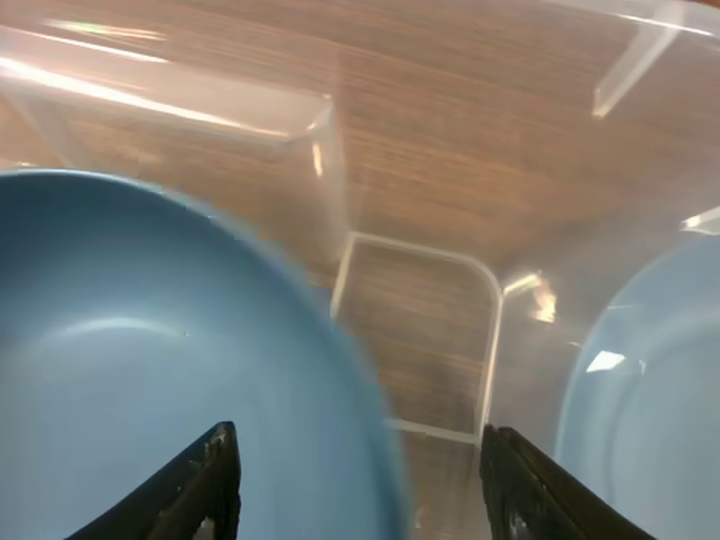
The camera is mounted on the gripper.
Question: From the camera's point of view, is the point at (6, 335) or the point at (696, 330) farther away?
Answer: the point at (696, 330)

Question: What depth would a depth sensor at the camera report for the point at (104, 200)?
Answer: 15.7 cm

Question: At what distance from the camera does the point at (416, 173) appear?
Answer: 21.9 cm

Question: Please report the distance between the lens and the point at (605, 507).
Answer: 6.1 cm

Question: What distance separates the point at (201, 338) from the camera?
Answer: 17.3 cm

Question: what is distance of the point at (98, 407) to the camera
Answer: 17.0 cm

